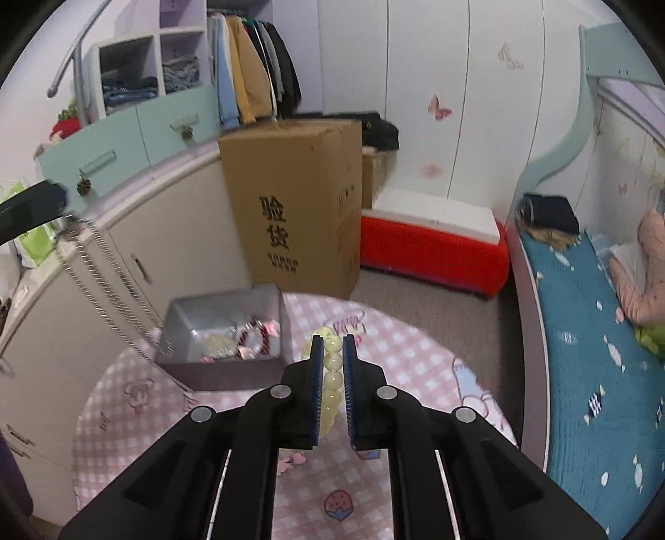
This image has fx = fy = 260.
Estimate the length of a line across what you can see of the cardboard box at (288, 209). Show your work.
Physical span ≈ 52.1 cm
Edges: (232, 209), (360, 209)
Span in pixels = 360 − 232 = 128 px
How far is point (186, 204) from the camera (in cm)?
76.3
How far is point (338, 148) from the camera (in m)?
0.736
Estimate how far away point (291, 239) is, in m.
0.947
